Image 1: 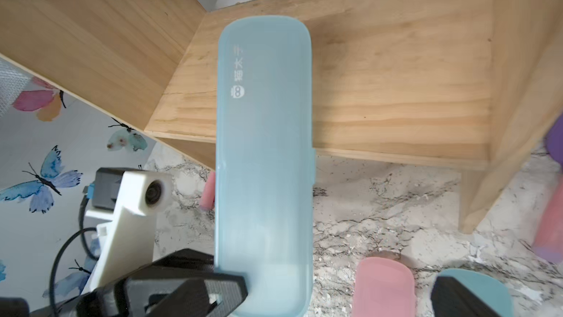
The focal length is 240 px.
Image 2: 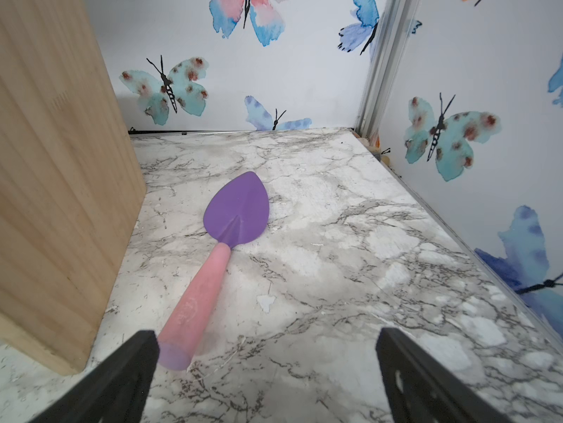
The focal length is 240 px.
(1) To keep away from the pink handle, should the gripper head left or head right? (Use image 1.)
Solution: Left.
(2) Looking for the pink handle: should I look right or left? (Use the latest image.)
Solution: Left.
